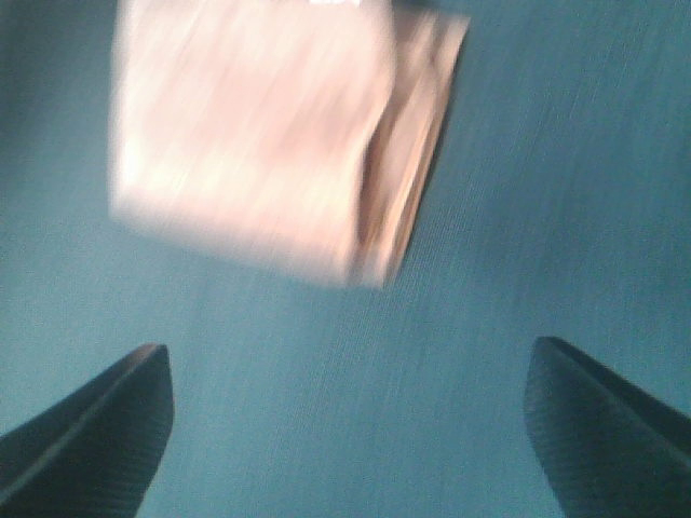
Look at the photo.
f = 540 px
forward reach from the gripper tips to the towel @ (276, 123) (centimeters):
19.0
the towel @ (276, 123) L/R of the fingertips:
left
